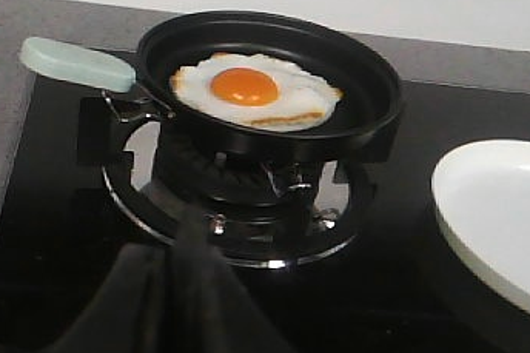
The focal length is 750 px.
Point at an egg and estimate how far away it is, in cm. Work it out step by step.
Position in the image: (258, 91)
Edge pixels: (171, 76), (334, 103)
Size in the image = sqrt((334 - 171)**2 + (103 - 76)**2) = 165 px
True size ~ 10.2 cm
Distance from the camera = focal length * true size / size in the image = 750 * 10.2 / 165 = 46.4 cm
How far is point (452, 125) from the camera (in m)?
0.614
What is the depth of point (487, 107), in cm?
64.9
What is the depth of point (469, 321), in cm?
42.7
